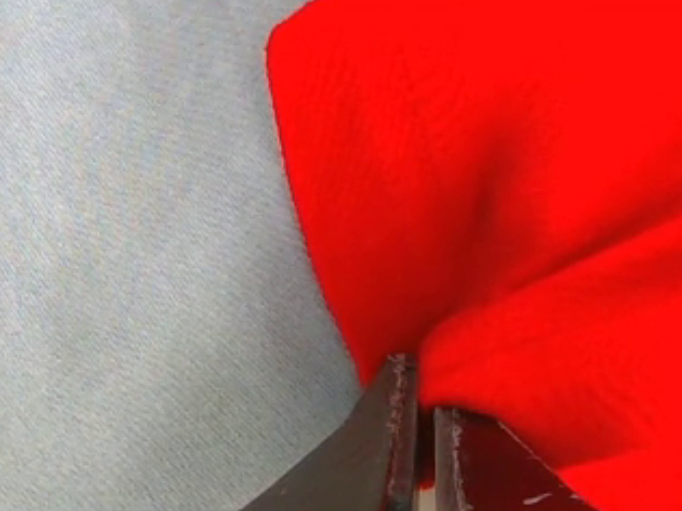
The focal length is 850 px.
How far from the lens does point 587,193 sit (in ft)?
0.417

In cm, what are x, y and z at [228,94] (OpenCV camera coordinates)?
(-1.8, -2.6, 14.0)

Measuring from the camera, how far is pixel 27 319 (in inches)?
5.49

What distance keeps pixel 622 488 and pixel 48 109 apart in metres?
0.111

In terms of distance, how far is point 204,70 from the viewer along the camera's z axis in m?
0.141

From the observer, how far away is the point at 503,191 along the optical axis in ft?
0.437

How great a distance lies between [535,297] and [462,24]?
45 millimetres

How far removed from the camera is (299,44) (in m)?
0.135

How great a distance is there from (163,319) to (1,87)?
0.046 meters

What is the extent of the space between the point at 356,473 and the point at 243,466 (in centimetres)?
5.3

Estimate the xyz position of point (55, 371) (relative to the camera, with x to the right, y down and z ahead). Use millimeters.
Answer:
(-45, 18, 139)

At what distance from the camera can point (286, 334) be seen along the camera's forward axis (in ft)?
0.457

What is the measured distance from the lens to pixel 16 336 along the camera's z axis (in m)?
0.139

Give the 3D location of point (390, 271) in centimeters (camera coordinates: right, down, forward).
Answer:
(0.8, 0.3, 13.6)

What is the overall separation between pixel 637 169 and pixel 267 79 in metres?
0.061

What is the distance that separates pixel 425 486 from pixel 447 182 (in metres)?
0.049

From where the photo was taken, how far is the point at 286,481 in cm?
9.1

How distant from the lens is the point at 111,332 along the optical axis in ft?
0.455
